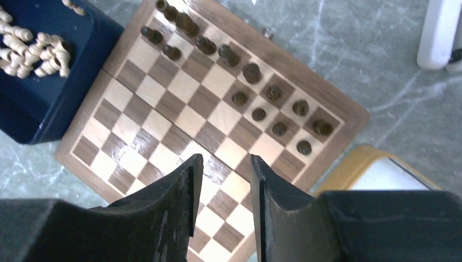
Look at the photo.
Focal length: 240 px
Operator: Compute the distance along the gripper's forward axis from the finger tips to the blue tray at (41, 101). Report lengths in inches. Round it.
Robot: About 7 in
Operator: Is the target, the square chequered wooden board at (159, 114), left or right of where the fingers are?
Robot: Left
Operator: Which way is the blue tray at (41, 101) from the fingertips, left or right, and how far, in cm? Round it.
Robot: 27 cm to the left
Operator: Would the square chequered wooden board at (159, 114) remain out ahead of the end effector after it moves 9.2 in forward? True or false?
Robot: False
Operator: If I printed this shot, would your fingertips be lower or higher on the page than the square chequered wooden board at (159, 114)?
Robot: Lower
